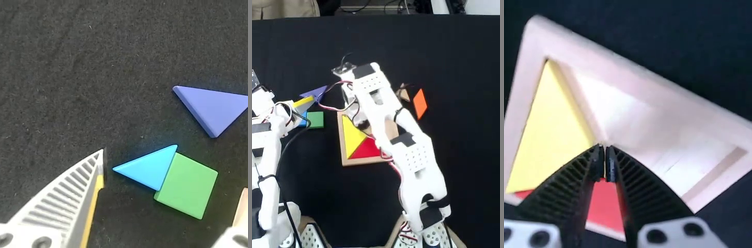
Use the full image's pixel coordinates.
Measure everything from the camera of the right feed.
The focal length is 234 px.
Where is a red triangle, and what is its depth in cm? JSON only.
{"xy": [603, 204], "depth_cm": 15.4}
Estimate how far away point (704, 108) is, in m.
0.111
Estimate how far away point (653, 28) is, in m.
0.095
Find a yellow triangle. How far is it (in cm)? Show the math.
Pixel: (550, 132)
Edge pixels: (525, 125), (592, 146)
Apparent span = sqrt((592 - 525)^2 + (146 - 125)^2) = 70 px
True span: about 3.6 cm
Depth = focal length * true span / apparent span = 234 * 3.6 / 70 = 12.0 cm
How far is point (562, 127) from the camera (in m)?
0.122
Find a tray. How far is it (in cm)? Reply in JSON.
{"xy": [637, 67], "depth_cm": 10.4}
